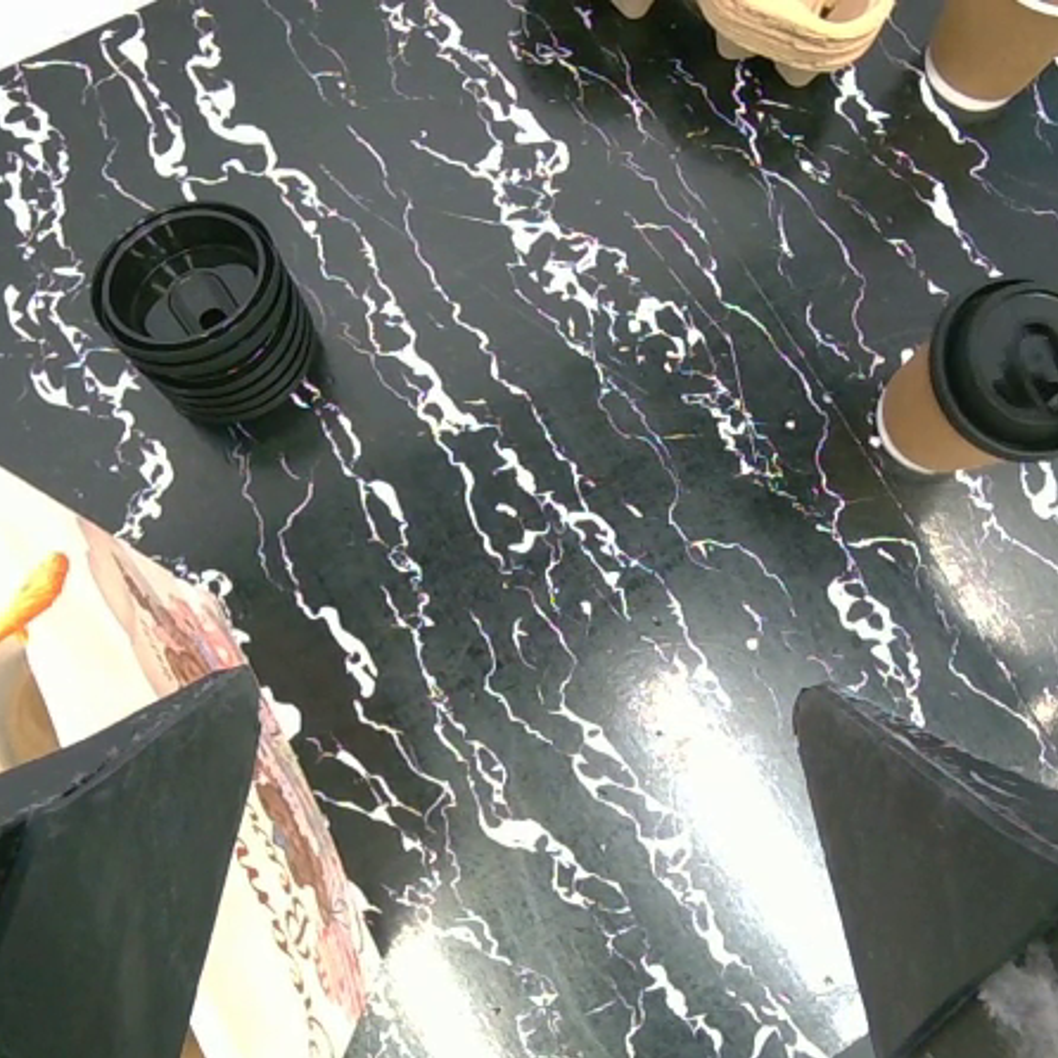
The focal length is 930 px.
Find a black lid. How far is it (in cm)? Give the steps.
Position in the image: (1011, 342)
Edges: (1017, 281), (1017, 459)
Apparent span = 459 - 281 = 178 px
Actual span ≈ 8.0 cm
Distance = focal length × actual span / apparent span = 930 × 8.0 / 178 = 41.8 cm
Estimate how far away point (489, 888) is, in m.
0.47
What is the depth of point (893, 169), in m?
0.55
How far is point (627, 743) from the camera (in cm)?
48.3
